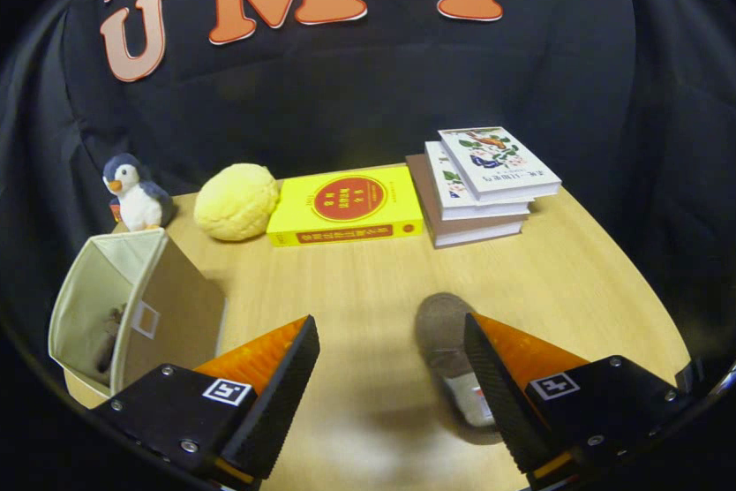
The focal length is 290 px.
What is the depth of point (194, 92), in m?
0.53
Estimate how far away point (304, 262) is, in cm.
43.0
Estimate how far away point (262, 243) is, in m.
0.47
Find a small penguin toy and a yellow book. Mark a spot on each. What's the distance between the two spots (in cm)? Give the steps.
Small penguin toy: at (145, 212), depth ≈ 45.3 cm
Yellow book: at (349, 206), depth ≈ 48.1 cm
Gap in the image plane ≈ 45.5 cm
Depth gap = 48.1 − 45.3 = 2.8 cm
Total distance = √(gap in the image plane² + depth gap²) = √(45.5² + 2.8²) = 45.6 cm
